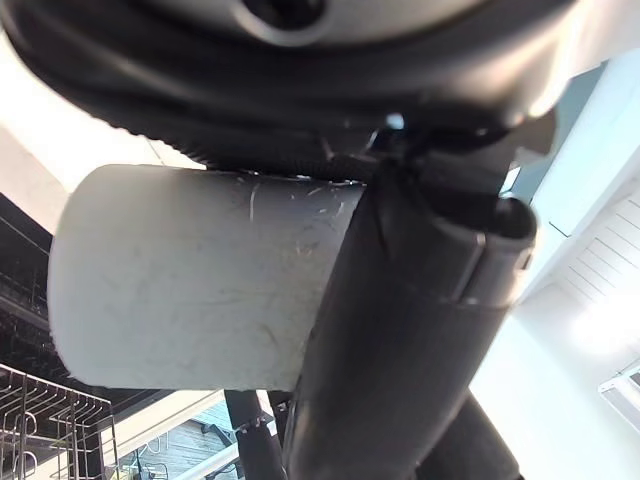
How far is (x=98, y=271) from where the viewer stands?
0.071m

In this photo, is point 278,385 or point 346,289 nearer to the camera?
point 346,289

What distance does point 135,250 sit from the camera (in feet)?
0.236

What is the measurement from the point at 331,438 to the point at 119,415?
27.65 inches

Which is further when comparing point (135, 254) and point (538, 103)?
point (135, 254)

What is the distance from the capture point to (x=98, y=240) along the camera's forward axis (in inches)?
2.81

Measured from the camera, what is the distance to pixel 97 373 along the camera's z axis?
0.076m

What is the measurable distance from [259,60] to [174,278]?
0.052 meters

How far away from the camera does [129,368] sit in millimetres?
75

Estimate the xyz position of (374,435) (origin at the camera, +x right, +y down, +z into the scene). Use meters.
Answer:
(0.008, 0.038, 0.062)

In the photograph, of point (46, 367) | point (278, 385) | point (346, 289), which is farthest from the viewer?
point (46, 367)

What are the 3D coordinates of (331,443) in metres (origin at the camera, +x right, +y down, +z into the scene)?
(-0.001, 0.041, 0.065)

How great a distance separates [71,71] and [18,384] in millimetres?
584

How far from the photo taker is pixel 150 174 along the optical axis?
0.252ft

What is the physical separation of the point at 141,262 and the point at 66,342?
28 mm

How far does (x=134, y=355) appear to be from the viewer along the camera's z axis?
7.4cm

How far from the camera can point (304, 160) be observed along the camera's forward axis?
0.222 feet

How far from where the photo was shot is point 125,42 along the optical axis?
0.137 ft

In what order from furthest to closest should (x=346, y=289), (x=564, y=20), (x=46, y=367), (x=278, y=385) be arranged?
(x=46, y=367) > (x=278, y=385) > (x=346, y=289) > (x=564, y=20)

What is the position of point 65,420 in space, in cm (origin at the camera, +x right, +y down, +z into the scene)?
(-45.0, 28.4, 50.4)

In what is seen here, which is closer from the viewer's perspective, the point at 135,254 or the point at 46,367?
the point at 135,254

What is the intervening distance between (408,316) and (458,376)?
16mm
